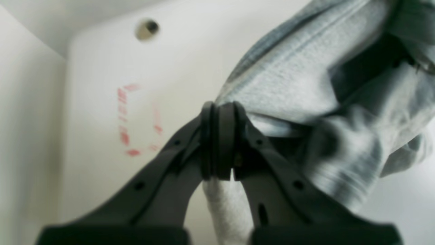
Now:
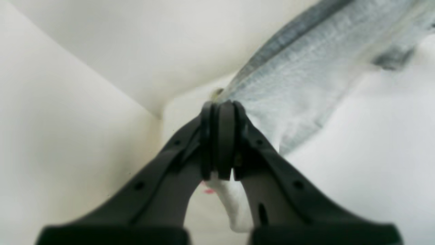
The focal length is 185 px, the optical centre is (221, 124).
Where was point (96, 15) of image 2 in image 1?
out of view
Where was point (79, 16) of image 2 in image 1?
out of view
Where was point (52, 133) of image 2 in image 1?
out of view
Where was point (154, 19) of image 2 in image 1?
out of view
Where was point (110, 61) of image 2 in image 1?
out of view
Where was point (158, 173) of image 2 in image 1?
on the gripper
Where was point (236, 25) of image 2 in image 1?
out of view
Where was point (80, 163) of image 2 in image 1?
out of view
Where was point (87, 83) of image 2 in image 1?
out of view
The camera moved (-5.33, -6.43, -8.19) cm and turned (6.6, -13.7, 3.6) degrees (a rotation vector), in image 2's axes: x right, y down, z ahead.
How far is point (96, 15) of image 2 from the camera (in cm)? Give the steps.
In image 1: out of view, so can't triangulate
Depth ≈ 40.2 cm
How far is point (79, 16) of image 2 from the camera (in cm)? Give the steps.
In image 1: out of view, so can't triangulate
Depth ≈ 40.3 cm
